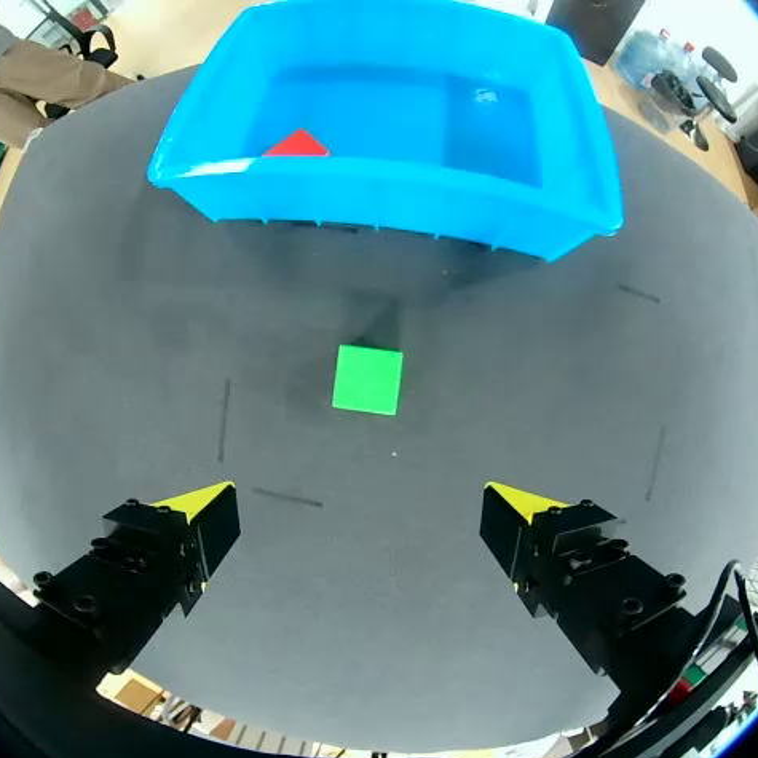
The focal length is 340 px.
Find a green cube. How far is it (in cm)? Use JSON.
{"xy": [366, 386], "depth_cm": 15.6}
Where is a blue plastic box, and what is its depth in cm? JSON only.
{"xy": [455, 112], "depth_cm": 17.8}
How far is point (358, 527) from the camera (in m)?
0.184
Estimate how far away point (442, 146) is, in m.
0.179
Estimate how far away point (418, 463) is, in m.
0.183
